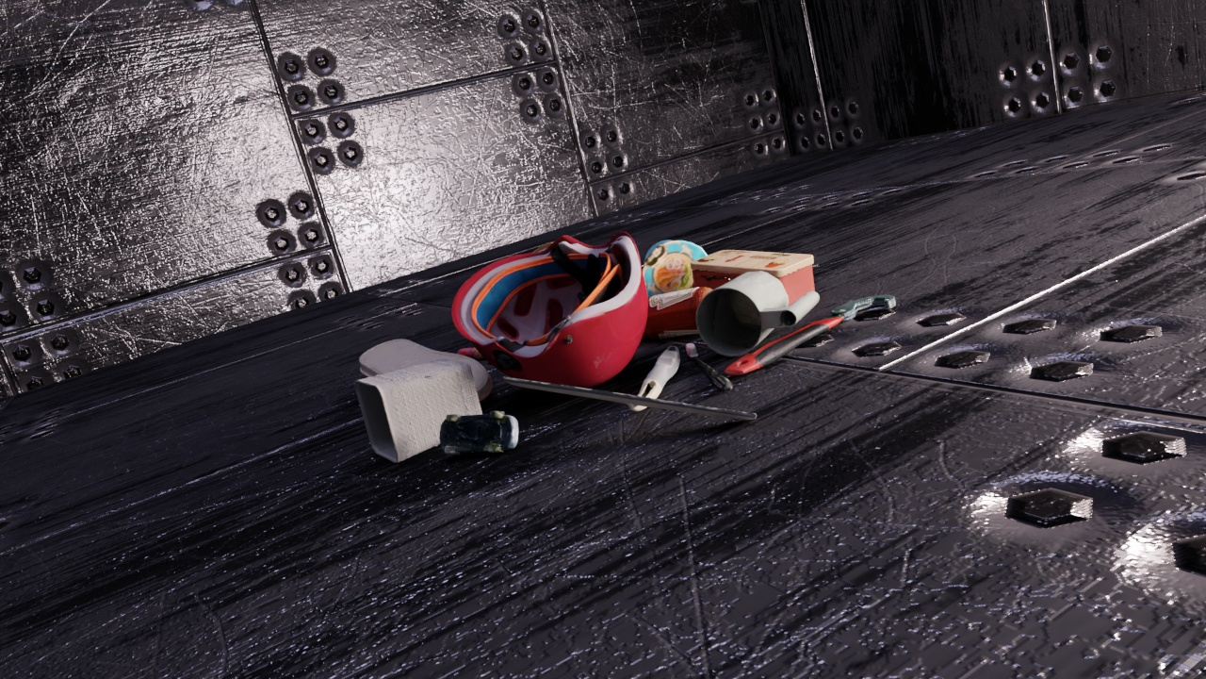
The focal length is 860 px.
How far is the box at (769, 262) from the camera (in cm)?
122.2
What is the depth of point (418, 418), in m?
0.948
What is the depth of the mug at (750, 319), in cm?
103.4
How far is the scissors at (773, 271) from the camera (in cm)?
131.8
